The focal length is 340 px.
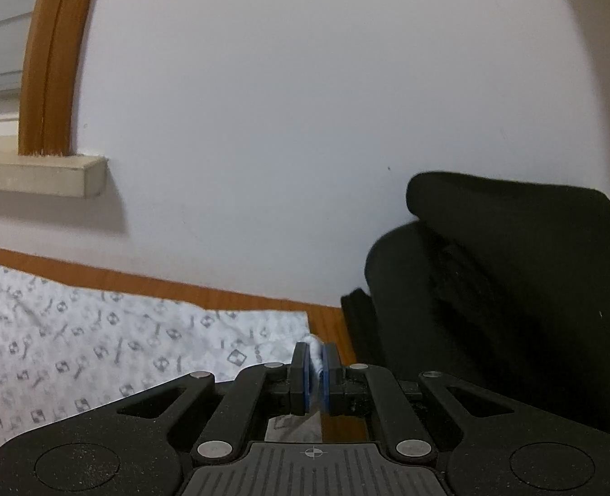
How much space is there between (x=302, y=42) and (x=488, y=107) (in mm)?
180

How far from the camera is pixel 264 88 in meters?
0.26

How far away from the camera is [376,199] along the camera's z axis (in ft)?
0.99

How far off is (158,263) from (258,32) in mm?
230

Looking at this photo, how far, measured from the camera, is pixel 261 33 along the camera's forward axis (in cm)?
24.1

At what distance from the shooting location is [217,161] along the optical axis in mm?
281

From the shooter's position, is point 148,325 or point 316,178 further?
point 316,178

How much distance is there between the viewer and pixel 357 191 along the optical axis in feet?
0.98

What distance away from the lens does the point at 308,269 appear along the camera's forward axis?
323 mm

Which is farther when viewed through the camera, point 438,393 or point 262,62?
point 262,62

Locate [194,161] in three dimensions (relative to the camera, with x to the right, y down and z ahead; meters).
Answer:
(-0.096, -0.076, 0.279)

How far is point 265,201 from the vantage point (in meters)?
0.30

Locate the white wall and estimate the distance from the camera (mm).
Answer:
(308, 126), 274 mm

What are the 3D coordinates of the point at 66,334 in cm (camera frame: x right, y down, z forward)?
(-16.5, 5.5, 18.6)

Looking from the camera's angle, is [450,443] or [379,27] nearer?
[450,443]

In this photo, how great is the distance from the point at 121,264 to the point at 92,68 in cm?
19.6

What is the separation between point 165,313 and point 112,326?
42 mm

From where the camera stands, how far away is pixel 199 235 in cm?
30.5
